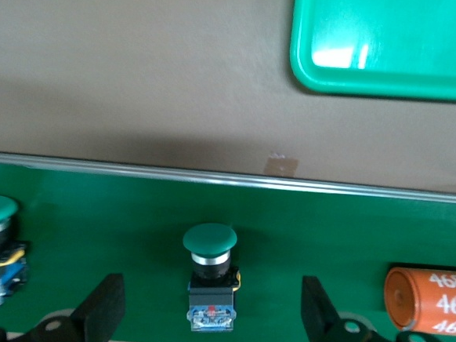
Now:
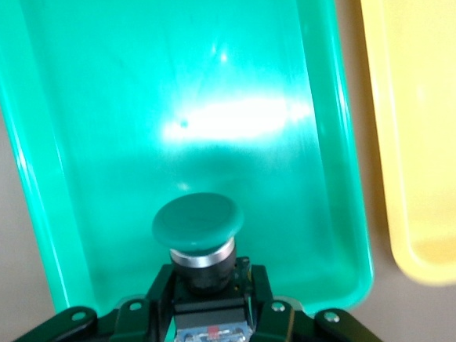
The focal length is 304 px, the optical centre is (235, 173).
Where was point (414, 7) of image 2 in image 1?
out of view
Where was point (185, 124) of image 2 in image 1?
out of view
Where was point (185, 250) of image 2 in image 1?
moved
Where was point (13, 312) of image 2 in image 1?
[227, 42]
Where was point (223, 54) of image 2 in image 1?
out of view
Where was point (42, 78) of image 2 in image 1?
out of view
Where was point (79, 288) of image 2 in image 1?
[306, 25]
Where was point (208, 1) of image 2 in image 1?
out of view
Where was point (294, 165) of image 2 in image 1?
out of view
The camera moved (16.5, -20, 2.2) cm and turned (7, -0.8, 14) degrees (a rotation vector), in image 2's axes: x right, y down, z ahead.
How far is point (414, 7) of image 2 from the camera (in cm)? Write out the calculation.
Same point in image 1: out of view, so can't triangulate
Estimated depth ~ 23.9 cm
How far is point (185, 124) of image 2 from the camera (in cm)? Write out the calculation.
Same point in image 1: out of view, so can't triangulate
Estimated depth ~ 24.8 cm
